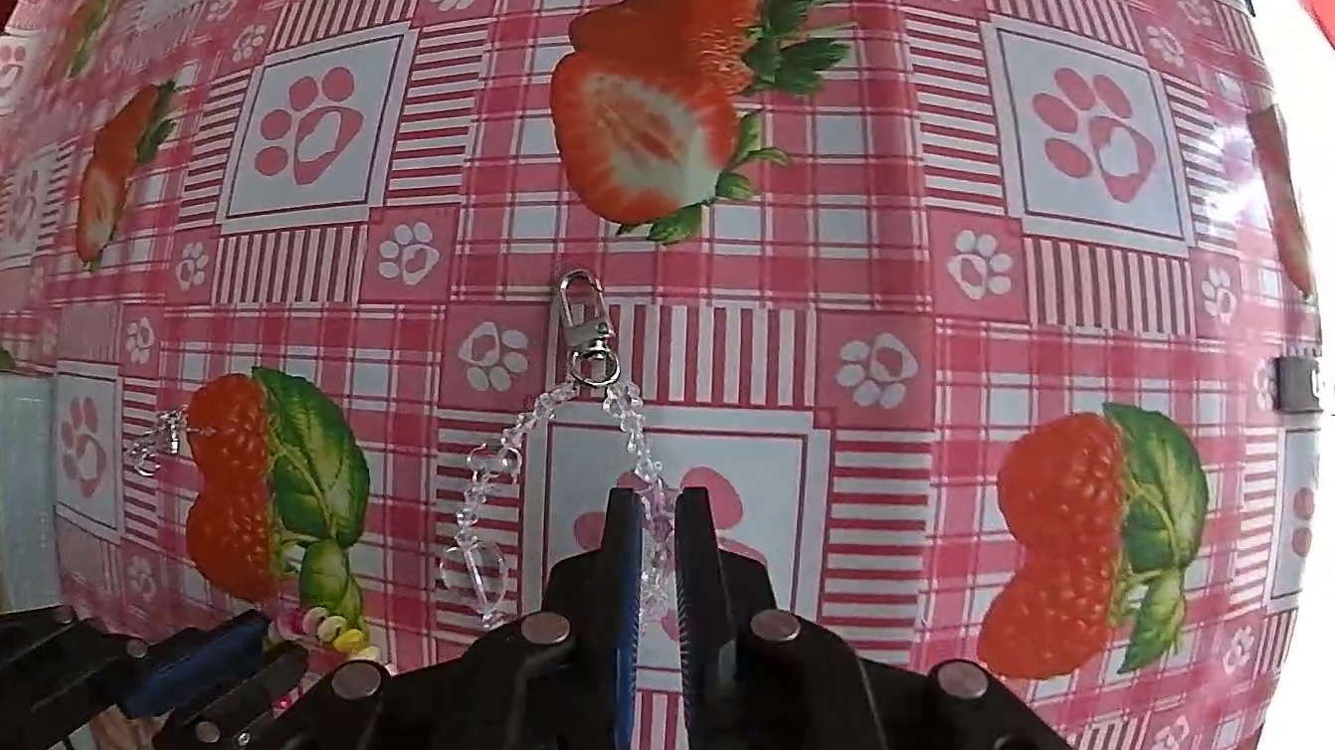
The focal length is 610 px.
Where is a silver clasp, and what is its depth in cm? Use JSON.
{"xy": [582, 311], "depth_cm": 15.6}
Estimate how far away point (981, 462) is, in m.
0.140
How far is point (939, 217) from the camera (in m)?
0.146
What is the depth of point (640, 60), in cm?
16.1
